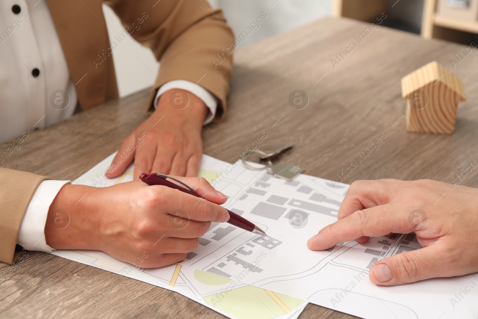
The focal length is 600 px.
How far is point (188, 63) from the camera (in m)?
0.736
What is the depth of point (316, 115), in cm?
70.5
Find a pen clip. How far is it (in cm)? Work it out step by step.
Pixel: (176, 180)
Edges: (156, 172), (195, 191)
Apparent size = √((195 - 156)² + (191 - 172)²) = 43 px
Physical size ≈ 3.6 cm
Depth = focal length × physical size / apparent size = 600 × 3.6 / 43 = 50.2 cm
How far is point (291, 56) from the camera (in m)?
0.867
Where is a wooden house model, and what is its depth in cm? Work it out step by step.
Pixel: (432, 99)
Edges: (430, 132), (433, 61)
Apparent size = √((433 - 430)² + (132 - 61)²) = 71 px
Physical size ≈ 7.6 cm
Depth = focal length × physical size / apparent size = 600 × 7.6 / 71 = 64.2 cm
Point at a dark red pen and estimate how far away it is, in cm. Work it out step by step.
Pixel: (192, 192)
Edges: (143, 172), (265, 234)
Apparent size = √((265 - 143)² + (234 - 172)²) = 137 px
Physical size ≈ 11.5 cm
Depth = focal length × physical size / apparent size = 600 × 11.5 / 137 = 50.4 cm
